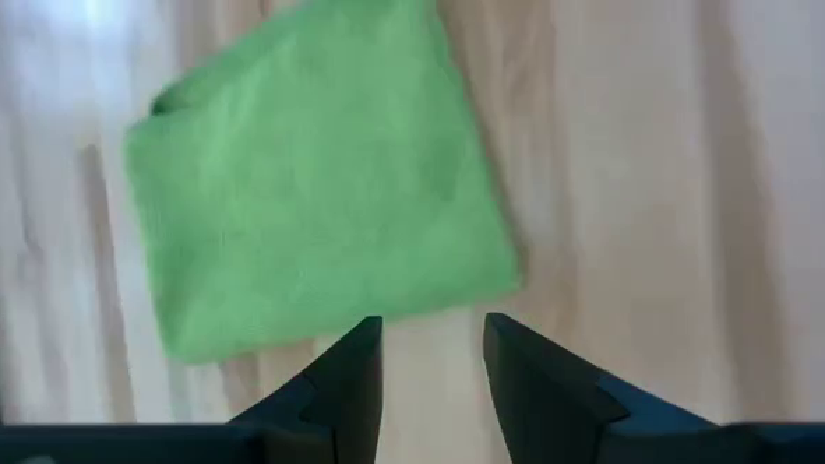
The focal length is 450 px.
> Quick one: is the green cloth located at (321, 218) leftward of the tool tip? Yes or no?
Yes
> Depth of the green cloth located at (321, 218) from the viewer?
Approx. 24.1cm
